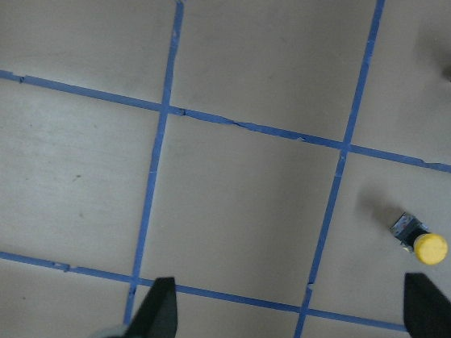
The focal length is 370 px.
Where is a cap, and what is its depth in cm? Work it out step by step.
Position in the image: (431, 245)
Edges: (415, 252), (447, 245)
Size in pixels = √((447 - 415)² + (252 - 245)²) = 33 px
Actual size ≈ 3.9 cm
Depth = focal length · actual size / size in pixels = 370 · 3.9 / 33 = 43.7 cm
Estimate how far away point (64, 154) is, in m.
0.481
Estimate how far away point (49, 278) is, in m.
0.510
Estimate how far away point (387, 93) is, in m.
0.477
